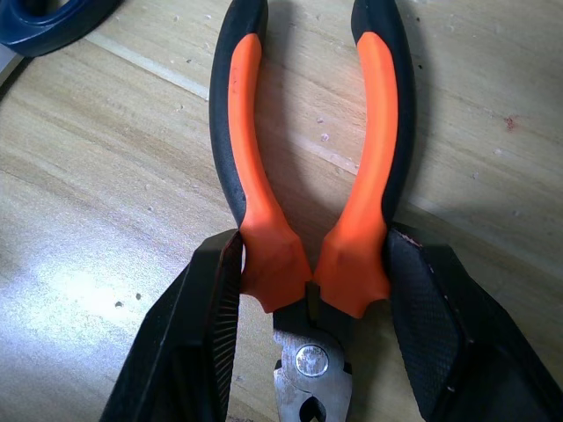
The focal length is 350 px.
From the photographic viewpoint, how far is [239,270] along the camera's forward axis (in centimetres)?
8.8

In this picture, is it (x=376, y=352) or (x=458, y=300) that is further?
(x=376, y=352)

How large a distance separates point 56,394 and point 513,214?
6.13 inches

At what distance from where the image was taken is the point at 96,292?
0.385 ft

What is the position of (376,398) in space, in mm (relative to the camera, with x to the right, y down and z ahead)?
(28, 54, 99)

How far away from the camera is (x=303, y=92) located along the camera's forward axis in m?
0.114

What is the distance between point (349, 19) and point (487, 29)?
0.144 feet

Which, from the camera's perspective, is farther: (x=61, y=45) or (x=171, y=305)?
(x=61, y=45)

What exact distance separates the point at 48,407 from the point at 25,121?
0.329 ft

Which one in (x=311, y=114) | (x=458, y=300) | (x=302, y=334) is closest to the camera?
(x=458, y=300)

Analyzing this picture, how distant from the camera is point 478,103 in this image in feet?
0.353

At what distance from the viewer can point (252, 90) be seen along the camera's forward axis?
0.099 m

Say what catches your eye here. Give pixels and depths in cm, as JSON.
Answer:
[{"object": "small orange-and-black-handled pliers", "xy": [359, 237], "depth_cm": 8.7}]

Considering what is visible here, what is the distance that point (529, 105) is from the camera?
106 mm

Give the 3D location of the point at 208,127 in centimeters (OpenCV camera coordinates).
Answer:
(-2.3, -2.8, 11.8)

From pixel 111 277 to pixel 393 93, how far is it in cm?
10.5

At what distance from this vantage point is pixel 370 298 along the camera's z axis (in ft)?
0.285

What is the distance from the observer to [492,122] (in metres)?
0.106
